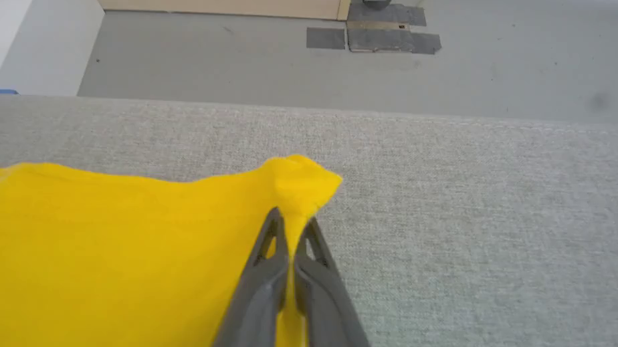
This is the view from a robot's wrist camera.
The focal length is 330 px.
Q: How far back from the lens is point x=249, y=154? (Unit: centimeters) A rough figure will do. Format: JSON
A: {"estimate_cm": 15}
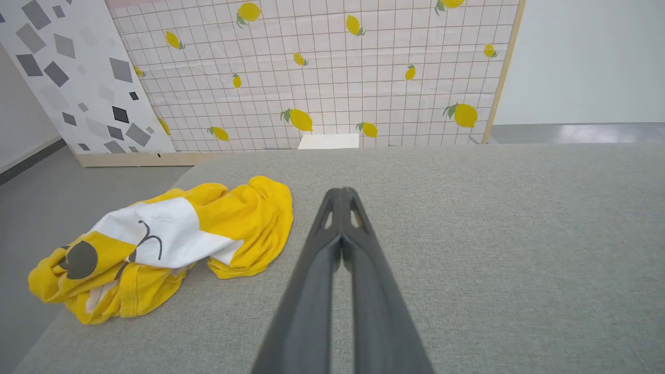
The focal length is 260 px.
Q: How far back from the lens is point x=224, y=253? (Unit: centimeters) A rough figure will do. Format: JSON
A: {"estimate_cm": 24}
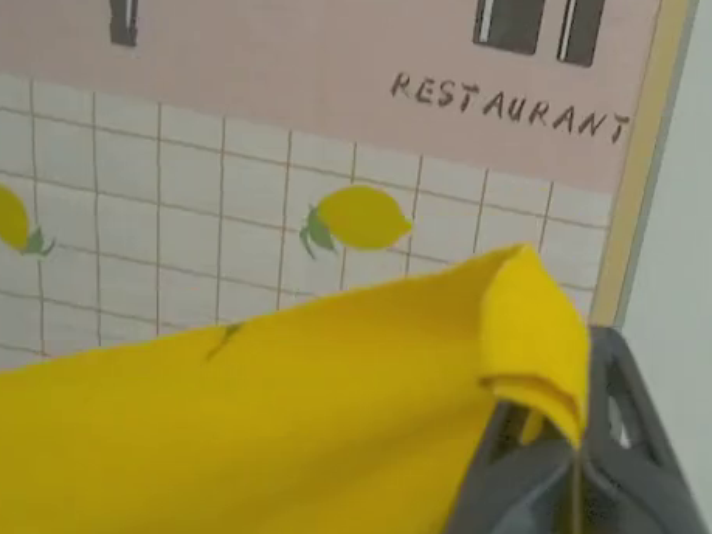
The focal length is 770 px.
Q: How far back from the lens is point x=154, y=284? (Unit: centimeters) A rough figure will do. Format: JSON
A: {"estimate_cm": 68}
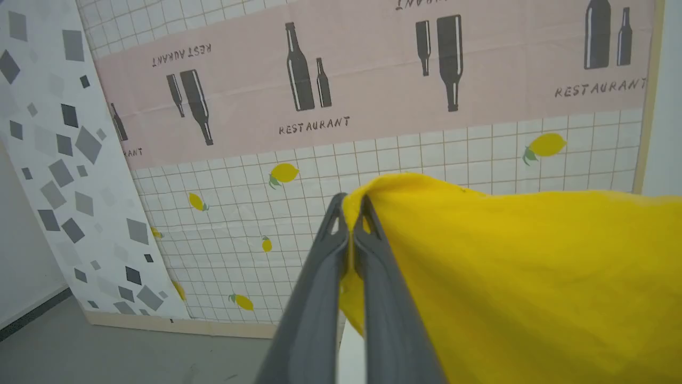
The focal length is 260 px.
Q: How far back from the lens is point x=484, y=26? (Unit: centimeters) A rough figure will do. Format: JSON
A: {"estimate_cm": 50}
